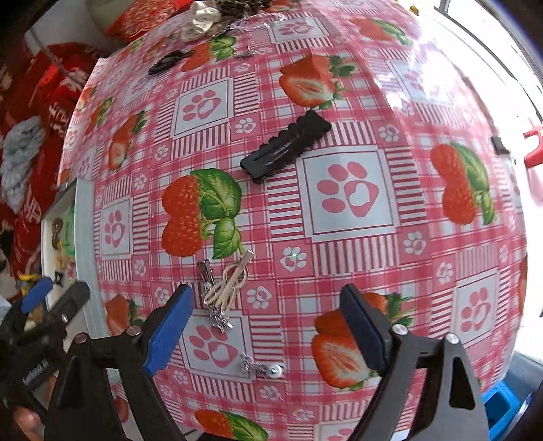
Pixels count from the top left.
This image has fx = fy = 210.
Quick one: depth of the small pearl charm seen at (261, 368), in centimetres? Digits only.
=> 15.1
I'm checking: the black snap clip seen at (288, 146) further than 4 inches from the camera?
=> yes
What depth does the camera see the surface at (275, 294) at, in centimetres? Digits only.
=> 15.5
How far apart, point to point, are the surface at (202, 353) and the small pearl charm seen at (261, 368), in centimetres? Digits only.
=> 5.8
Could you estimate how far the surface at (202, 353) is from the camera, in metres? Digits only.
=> 0.166
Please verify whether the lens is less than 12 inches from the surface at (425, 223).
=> yes
